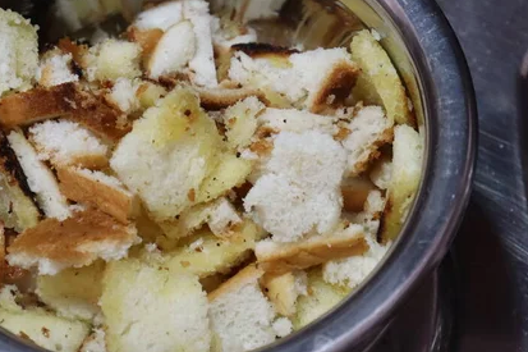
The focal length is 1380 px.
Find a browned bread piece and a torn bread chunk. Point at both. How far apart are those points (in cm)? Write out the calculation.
Browned bread piece: at (62, 108), depth ~ 43.7 cm
Torn bread chunk: at (175, 156), depth ~ 42.2 cm
Difference across the image ~ 3.9 cm
Depth difference = 43.7 - 42.2 = 1.5 cm
Distance = sqrt(difference across the image**2 + depth difference**2) = sqrt(3.9**2 + 1.5**2) = 4.2 cm
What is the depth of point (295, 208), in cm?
41.7
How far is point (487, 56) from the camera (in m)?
0.519
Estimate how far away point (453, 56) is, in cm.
41.1
